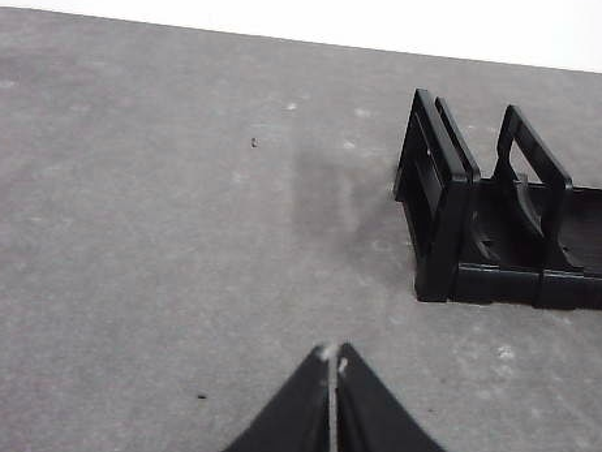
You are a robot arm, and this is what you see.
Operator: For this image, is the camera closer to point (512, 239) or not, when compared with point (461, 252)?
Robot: No
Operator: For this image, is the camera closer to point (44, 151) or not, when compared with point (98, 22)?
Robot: Yes
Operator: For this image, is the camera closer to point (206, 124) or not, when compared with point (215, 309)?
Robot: No
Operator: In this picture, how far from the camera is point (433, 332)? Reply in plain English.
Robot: Measured from the camera, point (433, 332) is 12.0 inches away.
